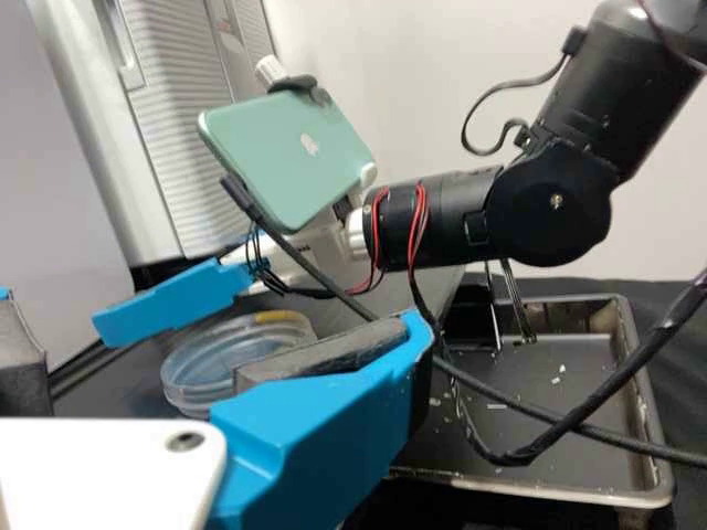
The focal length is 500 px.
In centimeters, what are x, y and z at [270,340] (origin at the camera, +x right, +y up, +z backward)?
(-5.1, -5.1, -32.2)

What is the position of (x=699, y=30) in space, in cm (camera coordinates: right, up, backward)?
(13.0, 8.6, -18.4)

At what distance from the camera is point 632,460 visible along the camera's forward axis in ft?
1.139

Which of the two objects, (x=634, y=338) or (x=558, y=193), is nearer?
(x=558, y=193)

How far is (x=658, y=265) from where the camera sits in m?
0.610

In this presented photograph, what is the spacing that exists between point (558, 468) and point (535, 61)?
0.467 m

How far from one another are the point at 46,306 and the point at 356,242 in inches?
9.61

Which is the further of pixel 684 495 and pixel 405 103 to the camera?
pixel 405 103

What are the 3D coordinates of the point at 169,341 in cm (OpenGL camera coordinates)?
(-13.6, -6.1, -37.8)

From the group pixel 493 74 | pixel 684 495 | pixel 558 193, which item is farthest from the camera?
pixel 493 74

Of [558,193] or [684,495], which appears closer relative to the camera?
[558,193]

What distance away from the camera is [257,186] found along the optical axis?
0.231 m

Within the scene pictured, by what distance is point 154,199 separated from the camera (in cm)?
45.6

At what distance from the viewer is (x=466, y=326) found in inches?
22.32

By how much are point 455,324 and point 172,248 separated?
0.319 meters

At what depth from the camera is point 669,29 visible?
0.610 feet

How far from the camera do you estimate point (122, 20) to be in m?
0.395

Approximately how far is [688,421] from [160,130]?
48.1cm

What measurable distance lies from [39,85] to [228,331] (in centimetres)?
26.0

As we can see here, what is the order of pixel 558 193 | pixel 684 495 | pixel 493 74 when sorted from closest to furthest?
pixel 558 193, pixel 684 495, pixel 493 74

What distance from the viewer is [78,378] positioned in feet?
1.176

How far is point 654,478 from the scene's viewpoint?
0.296 meters

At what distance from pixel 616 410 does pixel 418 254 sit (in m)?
0.254
